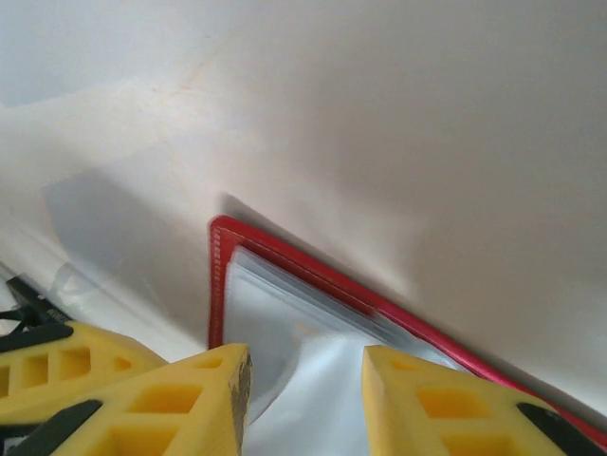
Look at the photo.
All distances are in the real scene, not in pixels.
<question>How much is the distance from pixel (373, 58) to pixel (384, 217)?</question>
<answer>approx. 3.6 cm</answer>
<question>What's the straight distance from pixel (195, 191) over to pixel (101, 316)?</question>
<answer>approx. 19.3 cm</answer>
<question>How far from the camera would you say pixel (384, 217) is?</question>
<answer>approx. 9.1 cm</answer>
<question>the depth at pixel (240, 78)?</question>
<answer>approx. 9.5 cm</answer>
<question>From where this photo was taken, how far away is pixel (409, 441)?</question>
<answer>approx. 5.7 cm</answer>
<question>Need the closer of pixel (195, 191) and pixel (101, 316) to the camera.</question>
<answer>pixel (195, 191)</answer>
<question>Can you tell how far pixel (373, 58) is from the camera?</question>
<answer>approx. 7.4 cm</answer>
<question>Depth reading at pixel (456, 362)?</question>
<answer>approx. 9.7 cm</answer>
